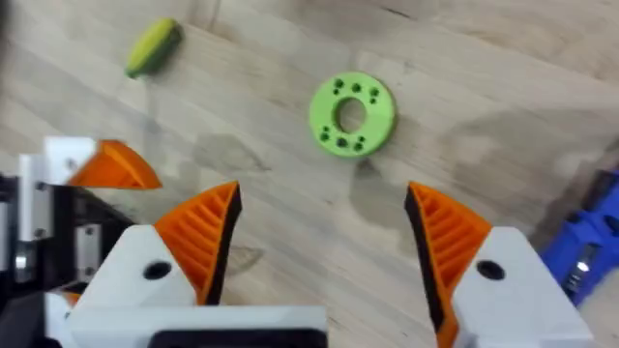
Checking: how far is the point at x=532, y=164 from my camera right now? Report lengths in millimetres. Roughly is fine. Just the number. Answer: 319
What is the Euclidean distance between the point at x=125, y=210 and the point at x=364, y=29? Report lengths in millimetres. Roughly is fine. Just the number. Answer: 437
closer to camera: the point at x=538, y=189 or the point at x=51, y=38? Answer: point at x=538, y=189
